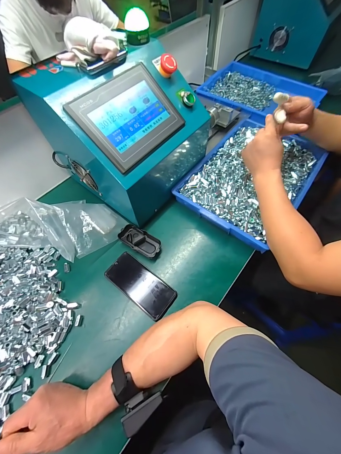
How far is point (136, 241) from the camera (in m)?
0.477
